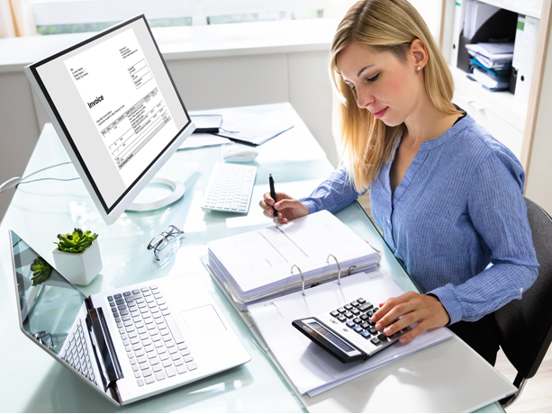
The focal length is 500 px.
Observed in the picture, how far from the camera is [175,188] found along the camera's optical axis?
1394mm

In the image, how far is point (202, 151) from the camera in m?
1.65

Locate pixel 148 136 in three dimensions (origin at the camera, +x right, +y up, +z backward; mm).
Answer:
(-318, 176, -1248)

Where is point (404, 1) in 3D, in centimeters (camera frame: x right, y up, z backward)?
(26, 41, -101)

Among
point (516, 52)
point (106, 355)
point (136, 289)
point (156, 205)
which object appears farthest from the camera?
point (516, 52)

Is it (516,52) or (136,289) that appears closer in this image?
(136,289)

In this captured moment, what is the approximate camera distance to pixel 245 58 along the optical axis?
2.47 m

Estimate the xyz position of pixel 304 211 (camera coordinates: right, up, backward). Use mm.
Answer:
(70, -10, -1210)

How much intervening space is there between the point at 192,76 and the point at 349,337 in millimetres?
1947

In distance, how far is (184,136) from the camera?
1457 mm

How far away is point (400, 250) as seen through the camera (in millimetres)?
1154

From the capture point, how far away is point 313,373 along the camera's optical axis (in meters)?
0.75

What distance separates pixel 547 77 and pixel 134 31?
1.37 meters

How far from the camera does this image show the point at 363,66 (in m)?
1.00

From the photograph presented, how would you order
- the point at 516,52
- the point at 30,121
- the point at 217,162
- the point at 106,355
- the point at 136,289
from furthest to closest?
the point at 30,121
the point at 516,52
the point at 217,162
the point at 136,289
the point at 106,355

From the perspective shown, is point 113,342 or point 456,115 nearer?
point 113,342

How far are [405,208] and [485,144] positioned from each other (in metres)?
0.21

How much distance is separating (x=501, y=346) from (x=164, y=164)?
0.96m

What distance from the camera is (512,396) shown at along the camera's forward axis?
2.84 ft

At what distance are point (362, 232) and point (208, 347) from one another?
0.49m

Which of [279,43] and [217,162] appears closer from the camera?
[217,162]

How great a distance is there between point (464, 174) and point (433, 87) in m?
0.20

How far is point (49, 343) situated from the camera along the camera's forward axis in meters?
0.69
